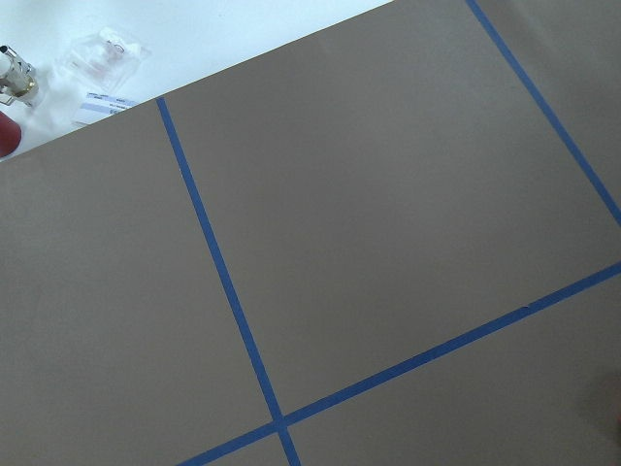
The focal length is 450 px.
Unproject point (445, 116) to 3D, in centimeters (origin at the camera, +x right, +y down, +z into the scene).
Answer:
(15.6, -13.6, 51.8)

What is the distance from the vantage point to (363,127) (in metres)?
0.52

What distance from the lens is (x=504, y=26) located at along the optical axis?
1.792 feet

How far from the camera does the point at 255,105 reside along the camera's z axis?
1.779ft

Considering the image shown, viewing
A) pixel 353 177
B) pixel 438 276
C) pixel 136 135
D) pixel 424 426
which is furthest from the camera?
pixel 136 135

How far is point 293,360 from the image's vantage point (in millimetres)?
454

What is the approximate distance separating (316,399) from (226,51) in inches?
19.27

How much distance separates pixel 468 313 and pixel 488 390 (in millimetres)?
75

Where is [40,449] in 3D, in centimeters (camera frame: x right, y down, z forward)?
(-27.0, 21.5, 44.8)

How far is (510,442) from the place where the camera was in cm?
41.7

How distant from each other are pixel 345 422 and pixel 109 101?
54.1 cm

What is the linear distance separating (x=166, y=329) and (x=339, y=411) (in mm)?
196

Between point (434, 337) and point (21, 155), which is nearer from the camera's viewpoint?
point (434, 337)

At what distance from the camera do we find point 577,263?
459 millimetres

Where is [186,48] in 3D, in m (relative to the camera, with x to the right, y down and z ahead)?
(-0.181, -0.274, 0.660)

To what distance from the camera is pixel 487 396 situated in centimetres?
43.0

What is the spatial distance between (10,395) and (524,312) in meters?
0.53

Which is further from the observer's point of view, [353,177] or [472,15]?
[472,15]

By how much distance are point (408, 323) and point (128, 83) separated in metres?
0.52

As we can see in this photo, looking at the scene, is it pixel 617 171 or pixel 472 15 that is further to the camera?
pixel 472 15

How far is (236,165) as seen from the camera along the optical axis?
0.52 meters

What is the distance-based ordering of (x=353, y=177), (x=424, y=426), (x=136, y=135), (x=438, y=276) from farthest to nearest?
1. (x=136, y=135)
2. (x=353, y=177)
3. (x=438, y=276)
4. (x=424, y=426)

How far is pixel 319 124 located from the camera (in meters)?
0.53
